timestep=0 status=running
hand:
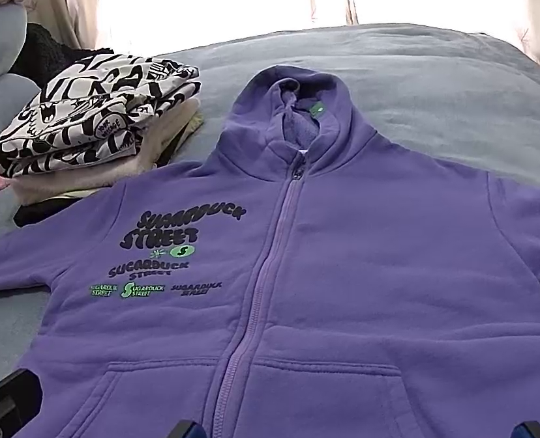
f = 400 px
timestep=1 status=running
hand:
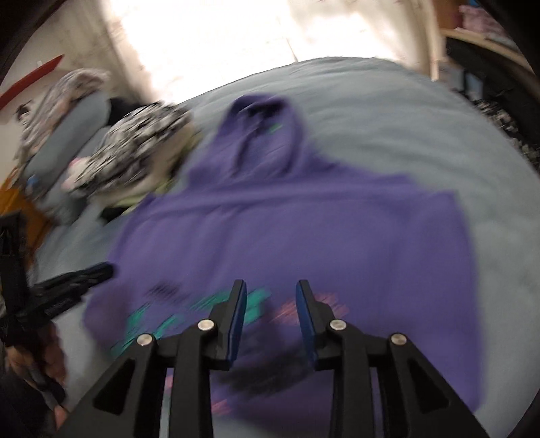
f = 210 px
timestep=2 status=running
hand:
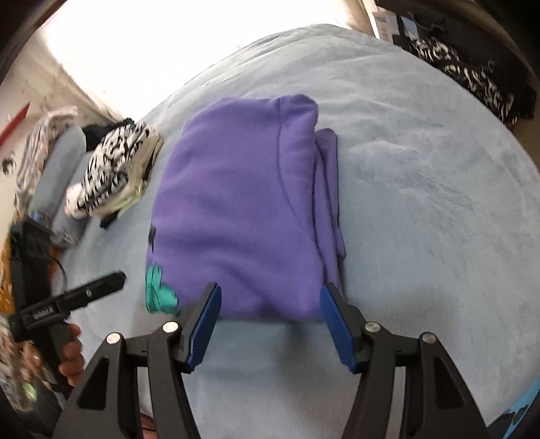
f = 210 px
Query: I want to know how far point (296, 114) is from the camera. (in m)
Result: About 0.218 metres from the camera.
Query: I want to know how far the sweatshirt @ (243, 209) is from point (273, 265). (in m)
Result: Roughly 0.060 metres in a straight line.
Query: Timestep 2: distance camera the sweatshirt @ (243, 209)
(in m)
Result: About 0.197 metres from the camera.
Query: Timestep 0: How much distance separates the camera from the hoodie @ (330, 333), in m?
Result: 0.299 metres or so.
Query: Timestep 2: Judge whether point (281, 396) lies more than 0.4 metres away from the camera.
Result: no
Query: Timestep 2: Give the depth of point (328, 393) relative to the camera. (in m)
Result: Approximately 0.141 metres.
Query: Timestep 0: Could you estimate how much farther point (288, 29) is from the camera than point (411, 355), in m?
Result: It's 1.114 metres farther away.
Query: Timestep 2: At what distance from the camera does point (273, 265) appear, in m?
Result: It's about 0.181 metres away.
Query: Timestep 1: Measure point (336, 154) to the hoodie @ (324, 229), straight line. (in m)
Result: About 0.149 metres, straight-line.
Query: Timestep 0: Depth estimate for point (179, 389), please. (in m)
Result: 0.274 metres or so.
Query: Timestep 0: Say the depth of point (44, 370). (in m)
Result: 0.321 metres or so.
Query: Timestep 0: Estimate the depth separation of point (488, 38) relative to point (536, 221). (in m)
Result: Depth difference is 0.693 metres.
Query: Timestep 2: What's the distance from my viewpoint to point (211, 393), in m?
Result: It's roughly 0.182 metres from the lens.
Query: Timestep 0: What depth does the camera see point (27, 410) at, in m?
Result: I'd estimate 0.127 metres.
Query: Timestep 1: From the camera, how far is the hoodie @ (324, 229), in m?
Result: 0.203 metres from the camera.
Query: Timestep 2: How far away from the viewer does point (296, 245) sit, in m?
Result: 0.181 metres or so.
